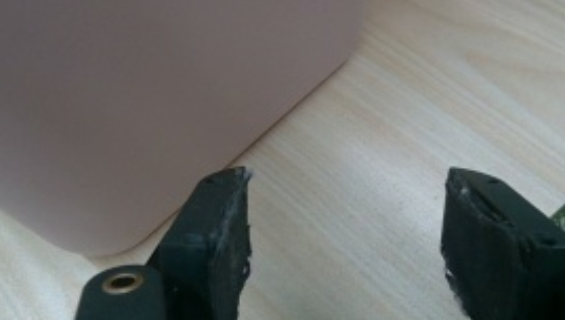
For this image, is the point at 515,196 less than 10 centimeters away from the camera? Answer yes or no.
yes

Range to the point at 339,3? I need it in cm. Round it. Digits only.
16

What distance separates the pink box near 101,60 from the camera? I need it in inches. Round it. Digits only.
4

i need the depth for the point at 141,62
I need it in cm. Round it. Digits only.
11

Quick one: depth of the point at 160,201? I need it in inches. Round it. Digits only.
6

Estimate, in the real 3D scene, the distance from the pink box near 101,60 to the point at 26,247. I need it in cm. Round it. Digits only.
10

